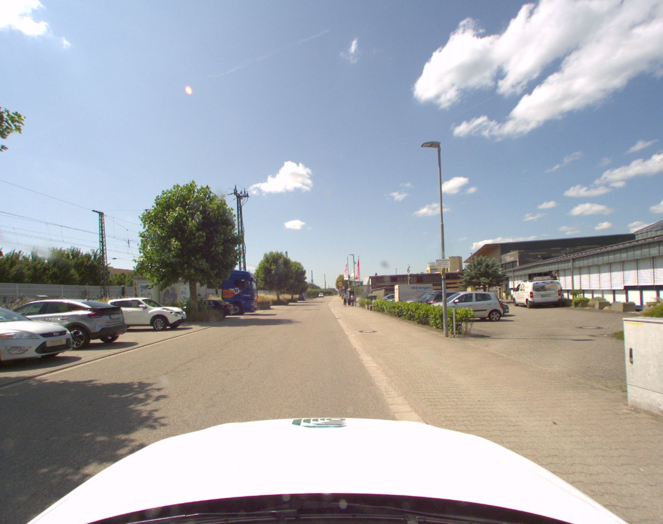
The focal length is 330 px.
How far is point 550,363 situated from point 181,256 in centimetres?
1870

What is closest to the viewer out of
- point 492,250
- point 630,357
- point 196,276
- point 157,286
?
point 630,357

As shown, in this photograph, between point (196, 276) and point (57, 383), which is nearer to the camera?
point (57, 383)

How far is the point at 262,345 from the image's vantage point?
1004 cm

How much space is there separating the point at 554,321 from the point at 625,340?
41.6ft

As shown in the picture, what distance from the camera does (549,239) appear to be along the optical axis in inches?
2205

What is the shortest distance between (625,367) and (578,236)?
204 ft

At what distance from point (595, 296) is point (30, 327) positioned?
1005 inches

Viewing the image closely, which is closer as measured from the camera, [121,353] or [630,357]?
[630,357]

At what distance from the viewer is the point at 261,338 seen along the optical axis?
1169 centimetres

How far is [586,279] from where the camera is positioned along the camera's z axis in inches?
864

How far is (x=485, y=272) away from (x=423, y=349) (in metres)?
26.0

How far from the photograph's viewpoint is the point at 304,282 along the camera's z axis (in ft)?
240

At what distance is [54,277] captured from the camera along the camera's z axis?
36.9m

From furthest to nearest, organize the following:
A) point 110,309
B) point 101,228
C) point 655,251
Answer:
point 101,228
point 655,251
point 110,309

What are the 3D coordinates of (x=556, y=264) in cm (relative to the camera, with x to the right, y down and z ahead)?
(1659, 25, 2550)

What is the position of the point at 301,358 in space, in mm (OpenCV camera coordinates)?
(-773, 2326, 7827)

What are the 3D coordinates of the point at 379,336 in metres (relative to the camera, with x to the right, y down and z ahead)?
(1.63, 2.60, 11.44)

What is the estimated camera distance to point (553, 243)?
55.8 meters

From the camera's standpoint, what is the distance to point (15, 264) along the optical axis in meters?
33.0

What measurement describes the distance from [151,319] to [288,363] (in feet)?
34.5

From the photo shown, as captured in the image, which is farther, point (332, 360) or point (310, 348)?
point (310, 348)

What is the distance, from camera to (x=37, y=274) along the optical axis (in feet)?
115
